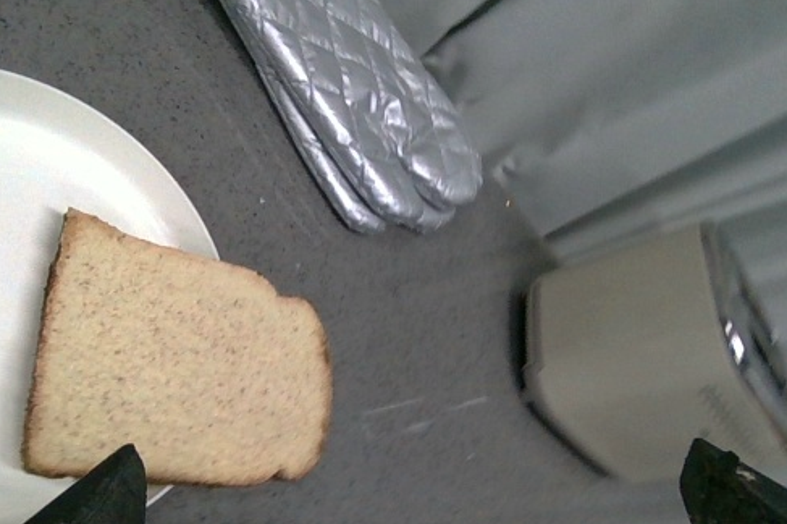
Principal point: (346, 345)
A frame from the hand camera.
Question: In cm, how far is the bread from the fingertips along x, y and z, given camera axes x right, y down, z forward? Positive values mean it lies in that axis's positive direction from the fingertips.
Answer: (-8.4, -1.5, 17.5)

